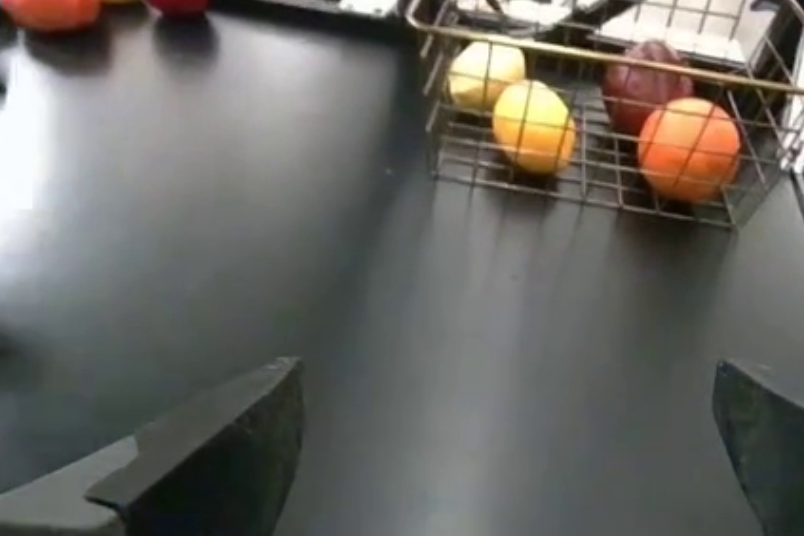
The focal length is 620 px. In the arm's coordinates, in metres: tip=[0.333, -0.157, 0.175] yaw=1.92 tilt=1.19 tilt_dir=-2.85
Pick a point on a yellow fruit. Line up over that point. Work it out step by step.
Yellow fruit: at (531, 122)
Where the gripper would land: below the image
Error right in the image ~ 0.054 m
Error up in the image ~ 0.337 m
Image right, in the arm's axes = (cos(yaw), sin(yaw)) = (cos(1.92), sin(1.92)) = (-0.342, 0.940)
Image up, in the arm's axes = (-sin(yaw), cos(yaw)) = (-0.940, -0.342)
Move = error right * image right + error up * image up = 0.054 * (-0.342, 0.940) + 0.337 * (-0.940, -0.342) = (-0.335, -0.064) m
Target = tip + move = (0.333, -0.157) + (-0.335, -0.064) = (-0.002, -0.221) m
Distance to move = sqrt((-0.335)**2 + (-0.064)**2) = 0.341 m
Already lined up (within 0.02 m)? 0.341 >= 0.02, so no
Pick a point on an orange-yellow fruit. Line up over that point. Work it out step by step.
Orange-yellow fruit: at (689, 135)
Where the gripper would land: below the image
Error right in the image ~ 0.164 m
Error up in the image ~ 0.322 m
Image right, in the arm's axes = (cos(yaw), sin(yaw)) = (cos(1.92), sin(1.92)) = (-0.342, 0.940)
Image up, in the arm's axes = (-sin(yaw), cos(yaw)) = (-0.940, -0.342)
Move = error right * image right + error up * image up = 0.164 * (-0.342, 0.940) + 0.322 * (-0.940, -0.342) = (-0.359, 0.044) m
Target = tip + move = (0.333, -0.157) + (-0.359, 0.044) = (-0.026, -0.113) m
Distance to move = sqrt((-0.359)**2 + 0.044**2) = 0.362 m
Already lined up (within 0.02 m)? 0.362 >= 0.02, so no
